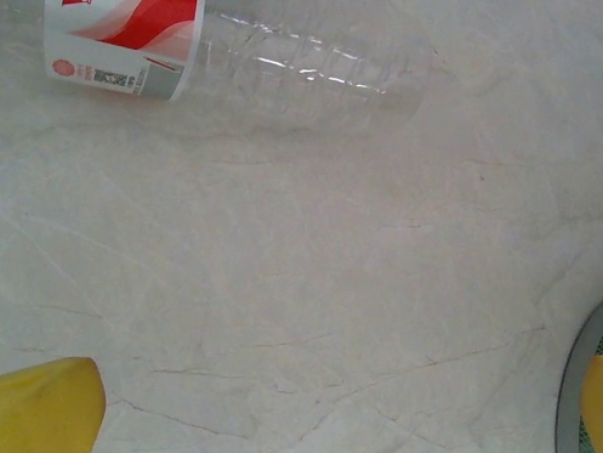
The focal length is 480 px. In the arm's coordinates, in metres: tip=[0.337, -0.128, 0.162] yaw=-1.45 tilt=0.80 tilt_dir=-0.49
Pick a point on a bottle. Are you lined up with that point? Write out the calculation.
Bottle: at (300, 52)
Going straight down, the gripper lands at: (181, 330)
Error right in the picture: about 0.030 m
Error up in the picture: about 0.115 m
Picture right, in the arm's axes = (cos(yaw), sin(yaw)) = (cos(-1.45), sin(-1.45)) = (0.121, -0.993)
Picture up, in the arm's axes = (-sin(yaw), cos(yaw)) = (0.993, 0.121)
Move = error right * picture right + error up * picture up = 0.030 * (0.121, -0.993) + 0.115 * (0.993, 0.121) = (0.118, -0.016) m
Goal = tip + move = (0.337, -0.128) + (0.118, -0.016) = (0.455, -0.144) m
Distance to move = sqrt(0.118^2 + (-0.016)^2) = 0.119 m
Lined up (within 0.02 m)? 0.119 >= 0.02, so no
